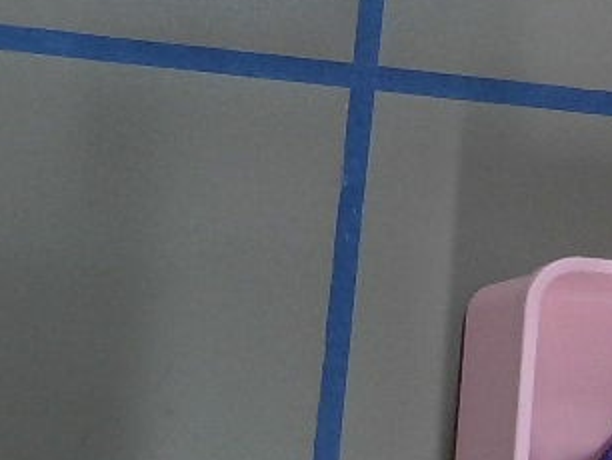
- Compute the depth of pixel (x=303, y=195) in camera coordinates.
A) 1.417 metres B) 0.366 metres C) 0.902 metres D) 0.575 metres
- B
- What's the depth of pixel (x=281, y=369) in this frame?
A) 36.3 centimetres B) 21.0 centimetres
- A
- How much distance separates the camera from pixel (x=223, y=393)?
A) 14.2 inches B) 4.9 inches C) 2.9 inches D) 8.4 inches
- A
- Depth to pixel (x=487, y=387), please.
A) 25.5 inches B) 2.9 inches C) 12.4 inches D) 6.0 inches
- C
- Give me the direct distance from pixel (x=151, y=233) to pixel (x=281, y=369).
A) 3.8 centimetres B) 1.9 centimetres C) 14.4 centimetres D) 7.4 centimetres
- D
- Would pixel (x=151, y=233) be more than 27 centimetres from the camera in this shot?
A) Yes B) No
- A
